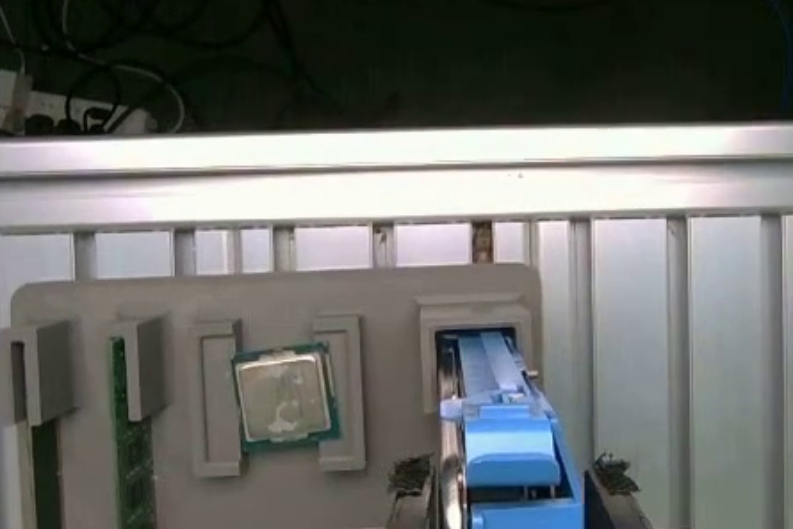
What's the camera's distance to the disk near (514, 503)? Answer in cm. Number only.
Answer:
12.9
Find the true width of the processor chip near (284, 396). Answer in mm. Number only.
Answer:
36
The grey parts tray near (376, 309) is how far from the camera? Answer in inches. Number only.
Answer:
10.9
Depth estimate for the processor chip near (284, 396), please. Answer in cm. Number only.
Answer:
26.4
